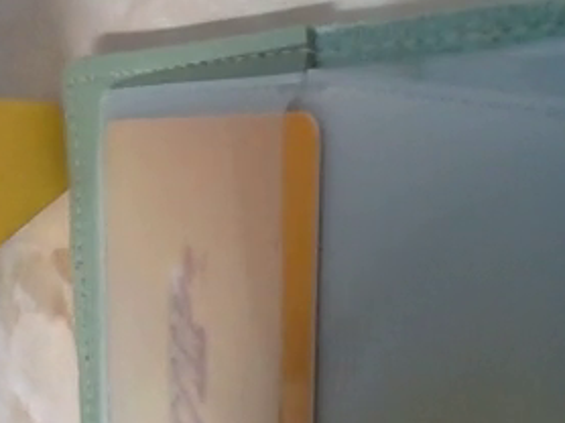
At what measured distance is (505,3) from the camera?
0.289ft

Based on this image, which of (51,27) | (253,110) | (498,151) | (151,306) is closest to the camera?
(498,151)

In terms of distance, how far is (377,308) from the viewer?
3.90 inches

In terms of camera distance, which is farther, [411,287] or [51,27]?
[51,27]

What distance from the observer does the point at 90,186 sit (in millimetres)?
145

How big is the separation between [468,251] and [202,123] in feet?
0.151

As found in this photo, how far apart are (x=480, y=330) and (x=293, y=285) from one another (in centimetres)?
2.7

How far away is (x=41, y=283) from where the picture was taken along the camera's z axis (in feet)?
0.561

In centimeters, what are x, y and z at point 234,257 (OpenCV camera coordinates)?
(-0.7, 0.7, 11.4)

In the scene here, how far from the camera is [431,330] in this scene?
3.68 inches

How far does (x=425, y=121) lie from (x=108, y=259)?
7.0 centimetres

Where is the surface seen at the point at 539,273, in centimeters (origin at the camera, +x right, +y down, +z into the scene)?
(2.6, 0.6, 8.4)

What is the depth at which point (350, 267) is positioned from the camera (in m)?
0.101

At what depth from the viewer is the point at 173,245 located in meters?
0.125

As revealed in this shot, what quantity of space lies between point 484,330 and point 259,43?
0.167ft

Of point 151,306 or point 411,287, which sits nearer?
point 411,287

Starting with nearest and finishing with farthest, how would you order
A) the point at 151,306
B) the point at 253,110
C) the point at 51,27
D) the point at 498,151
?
the point at 498,151
the point at 253,110
the point at 151,306
the point at 51,27

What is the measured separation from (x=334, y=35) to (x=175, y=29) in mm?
34

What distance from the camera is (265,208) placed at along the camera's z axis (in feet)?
0.356

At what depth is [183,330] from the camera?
0.125 m

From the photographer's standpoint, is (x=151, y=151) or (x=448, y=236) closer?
(x=448, y=236)

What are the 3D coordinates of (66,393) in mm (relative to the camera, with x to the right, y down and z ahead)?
(-47, 39, 168)
